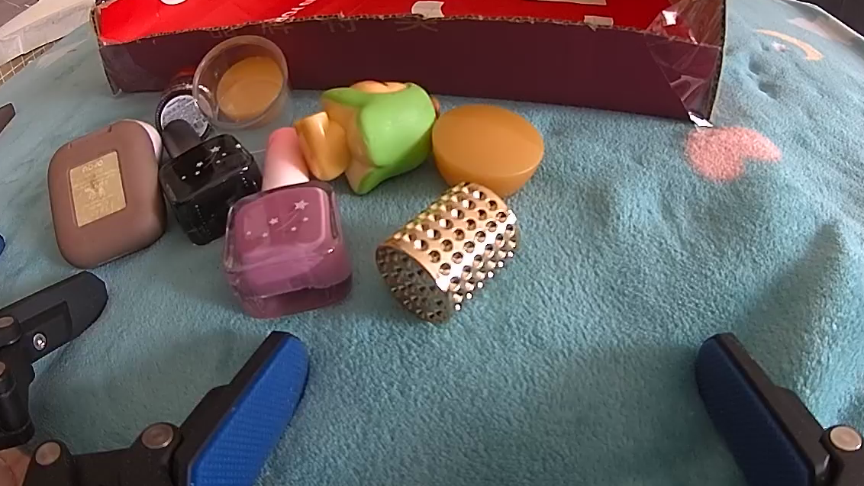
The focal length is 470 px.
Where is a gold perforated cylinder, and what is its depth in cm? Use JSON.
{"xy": [452, 252], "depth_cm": 10.8}
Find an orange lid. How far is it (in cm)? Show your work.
Position in the image: (490, 149)
Endpoints: (431, 136), (540, 161)
Apparent span = √((540 − 431)² + (161 − 136)²) = 112 px
True span ≈ 3.6 cm
Distance = focal length × true span / apparent span = 470 × 3.6 / 112 = 15.1 cm
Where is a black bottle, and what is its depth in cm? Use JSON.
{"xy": [211, 184], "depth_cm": 12.9}
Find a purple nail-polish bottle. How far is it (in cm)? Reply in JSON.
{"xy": [288, 256], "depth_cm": 11.0}
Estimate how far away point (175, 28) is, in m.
0.250
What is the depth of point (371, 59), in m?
0.191
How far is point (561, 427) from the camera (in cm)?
9.4
